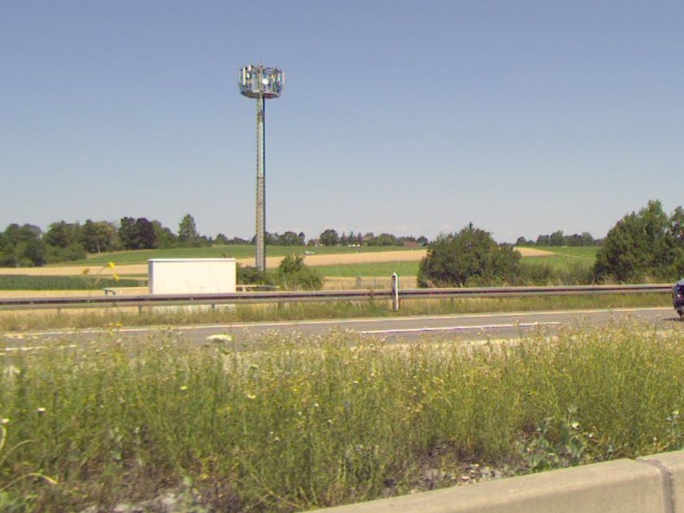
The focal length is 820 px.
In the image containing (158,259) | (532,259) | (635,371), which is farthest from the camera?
(532,259)

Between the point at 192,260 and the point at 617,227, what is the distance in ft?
139

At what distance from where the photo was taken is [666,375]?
3.71 metres

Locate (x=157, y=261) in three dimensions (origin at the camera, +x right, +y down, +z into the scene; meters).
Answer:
(-5.38, 0.13, 24.72)

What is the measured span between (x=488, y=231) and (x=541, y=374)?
73.9m

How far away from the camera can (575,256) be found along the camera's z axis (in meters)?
64.9

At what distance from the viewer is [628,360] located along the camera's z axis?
12.8 ft

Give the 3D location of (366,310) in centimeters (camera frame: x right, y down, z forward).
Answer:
(77, 154, 2461)

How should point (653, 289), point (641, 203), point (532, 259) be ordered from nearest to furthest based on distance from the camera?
point (653, 289) → point (641, 203) → point (532, 259)

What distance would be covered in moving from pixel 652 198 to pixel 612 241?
16.3ft

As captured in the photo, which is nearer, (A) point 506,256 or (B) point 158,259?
(B) point 158,259

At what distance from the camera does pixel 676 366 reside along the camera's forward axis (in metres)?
3.59

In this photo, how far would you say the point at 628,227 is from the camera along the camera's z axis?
59.0m

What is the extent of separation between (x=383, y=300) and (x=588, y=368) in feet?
70.9

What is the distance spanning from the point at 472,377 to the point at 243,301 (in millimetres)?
20015

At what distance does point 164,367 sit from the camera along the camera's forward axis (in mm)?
4009

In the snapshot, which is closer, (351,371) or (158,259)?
(351,371)

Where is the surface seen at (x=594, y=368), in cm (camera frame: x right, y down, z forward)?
(117, 50, 374)

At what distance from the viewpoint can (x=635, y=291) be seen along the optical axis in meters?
30.1

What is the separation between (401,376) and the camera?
376 centimetres

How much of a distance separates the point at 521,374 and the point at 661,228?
59449 mm

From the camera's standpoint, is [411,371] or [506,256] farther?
[506,256]

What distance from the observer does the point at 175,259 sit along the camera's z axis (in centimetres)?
2492
